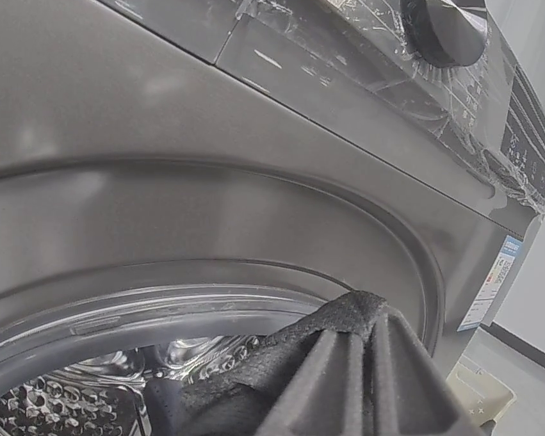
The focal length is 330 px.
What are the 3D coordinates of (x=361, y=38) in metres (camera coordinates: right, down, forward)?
(0.035, -0.074, 0.121)

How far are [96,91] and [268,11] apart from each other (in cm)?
6.6

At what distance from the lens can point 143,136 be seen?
0.115 meters

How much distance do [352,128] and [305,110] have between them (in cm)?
2.8

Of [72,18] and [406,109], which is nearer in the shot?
[72,18]

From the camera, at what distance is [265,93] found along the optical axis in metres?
0.124

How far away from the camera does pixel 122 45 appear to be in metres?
0.097

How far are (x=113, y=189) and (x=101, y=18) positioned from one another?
63 mm

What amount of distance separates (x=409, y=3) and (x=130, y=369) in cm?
63.9

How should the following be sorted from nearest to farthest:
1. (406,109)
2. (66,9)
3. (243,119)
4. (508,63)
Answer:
(66,9)
(243,119)
(406,109)
(508,63)

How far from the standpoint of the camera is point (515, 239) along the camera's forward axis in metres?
0.317

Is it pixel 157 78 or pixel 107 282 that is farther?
pixel 107 282

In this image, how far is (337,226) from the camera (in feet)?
0.613

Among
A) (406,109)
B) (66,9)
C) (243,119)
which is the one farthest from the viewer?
(406,109)

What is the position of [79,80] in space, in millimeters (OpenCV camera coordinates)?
(-65, -40, 98)

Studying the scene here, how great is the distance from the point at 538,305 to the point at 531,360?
40.3cm

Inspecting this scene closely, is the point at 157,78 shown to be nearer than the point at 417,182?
Yes

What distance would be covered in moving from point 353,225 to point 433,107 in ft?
0.269

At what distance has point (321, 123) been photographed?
0.459 ft

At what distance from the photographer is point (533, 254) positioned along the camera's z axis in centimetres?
195.2

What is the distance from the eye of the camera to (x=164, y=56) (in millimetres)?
104

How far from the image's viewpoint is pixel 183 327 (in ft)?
0.539

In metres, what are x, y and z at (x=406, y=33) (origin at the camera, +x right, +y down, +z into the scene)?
(0.060, -0.085, 0.130)
